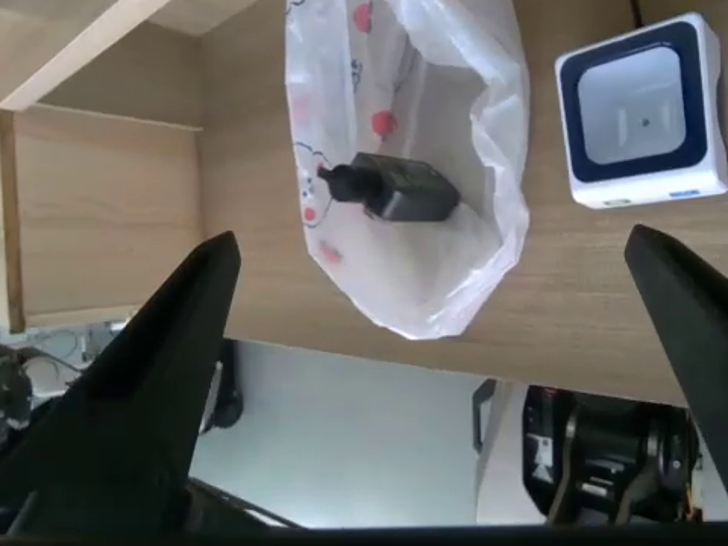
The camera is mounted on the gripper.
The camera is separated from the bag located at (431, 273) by 18.2 in.
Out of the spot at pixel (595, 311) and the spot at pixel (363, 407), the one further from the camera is the spot at pixel (363, 407).
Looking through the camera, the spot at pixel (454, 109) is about 18.3 in away.
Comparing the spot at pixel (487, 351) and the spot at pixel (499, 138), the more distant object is the spot at pixel (487, 351).
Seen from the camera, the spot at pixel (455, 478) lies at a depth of 54.9 in.
